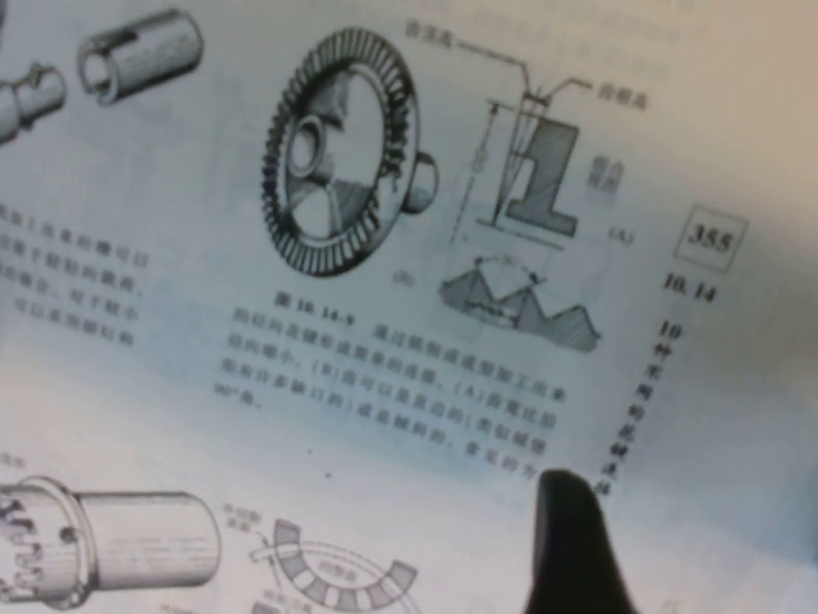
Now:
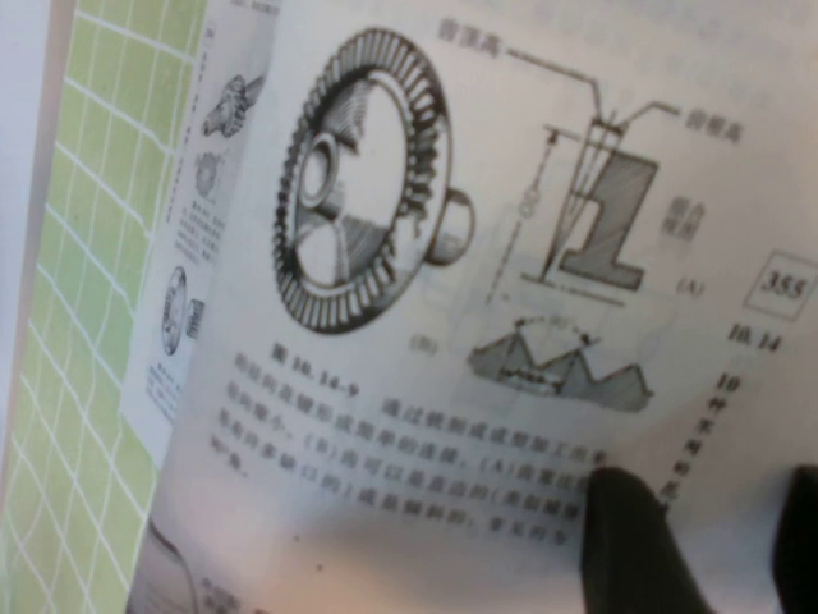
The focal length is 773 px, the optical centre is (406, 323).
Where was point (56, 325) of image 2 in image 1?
out of view
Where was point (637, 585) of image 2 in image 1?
on the gripper
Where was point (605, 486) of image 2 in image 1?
on the gripper
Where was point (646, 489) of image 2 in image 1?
on the gripper
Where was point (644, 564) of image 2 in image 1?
on the gripper
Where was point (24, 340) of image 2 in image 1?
out of view
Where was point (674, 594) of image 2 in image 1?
on the gripper
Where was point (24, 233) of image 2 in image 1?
out of view
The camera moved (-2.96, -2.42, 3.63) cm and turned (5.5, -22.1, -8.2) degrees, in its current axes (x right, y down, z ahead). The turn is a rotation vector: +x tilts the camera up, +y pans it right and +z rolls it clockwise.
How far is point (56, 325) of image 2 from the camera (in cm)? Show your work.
In image 1: out of view, so can't triangulate
Estimated depth: about 41.3 cm
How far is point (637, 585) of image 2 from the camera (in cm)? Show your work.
In image 1: it moves with the camera, so can't triangulate
Estimated depth: about 8.7 cm
